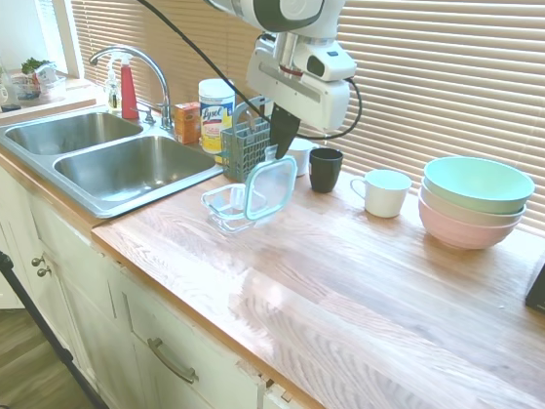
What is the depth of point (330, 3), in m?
0.503
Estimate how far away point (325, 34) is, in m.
0.529
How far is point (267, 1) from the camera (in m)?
0.441
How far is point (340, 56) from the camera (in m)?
0.540
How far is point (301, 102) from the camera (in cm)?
59.1
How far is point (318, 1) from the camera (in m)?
0.469
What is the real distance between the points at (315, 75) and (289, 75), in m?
0.065
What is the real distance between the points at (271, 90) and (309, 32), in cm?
12.8
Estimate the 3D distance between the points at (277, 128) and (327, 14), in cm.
20.2
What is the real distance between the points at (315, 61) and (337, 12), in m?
0.072
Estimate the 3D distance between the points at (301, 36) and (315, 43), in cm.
2.1
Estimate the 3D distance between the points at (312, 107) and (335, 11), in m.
0.132
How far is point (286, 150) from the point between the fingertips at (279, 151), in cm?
1.3
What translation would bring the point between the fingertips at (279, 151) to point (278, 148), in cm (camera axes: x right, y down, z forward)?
-0.3, -0.3, -1.7
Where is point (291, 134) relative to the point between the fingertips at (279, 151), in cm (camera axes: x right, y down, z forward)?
1.9, -2.5, -3.7
